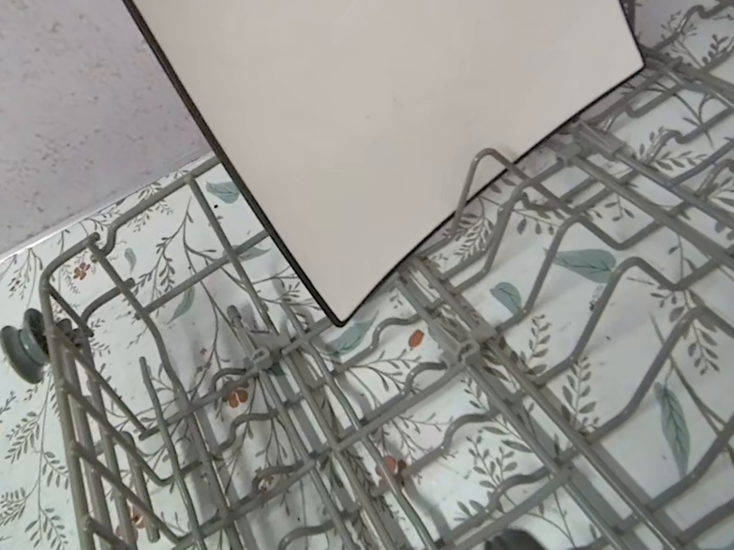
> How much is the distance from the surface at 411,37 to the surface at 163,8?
Around 12.1 cm.
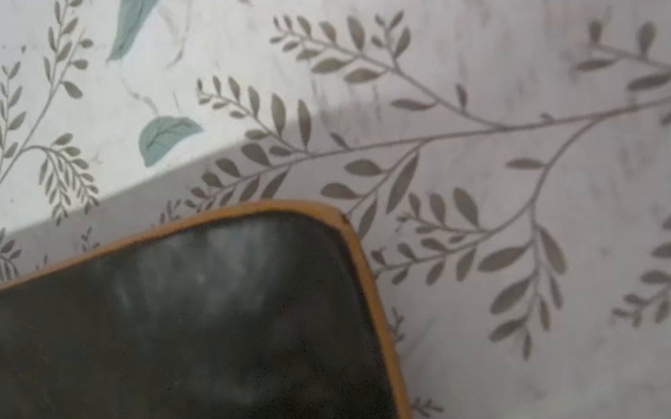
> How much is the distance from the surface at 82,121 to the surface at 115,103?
Around 1.6 cm.
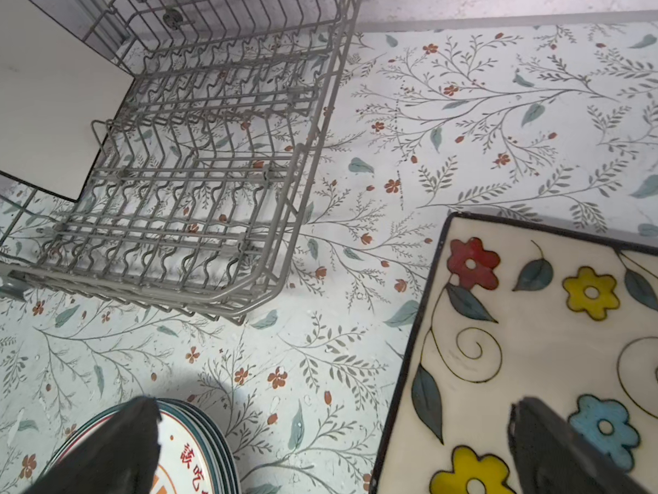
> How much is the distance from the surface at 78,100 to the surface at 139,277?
Around 28.9 cm.
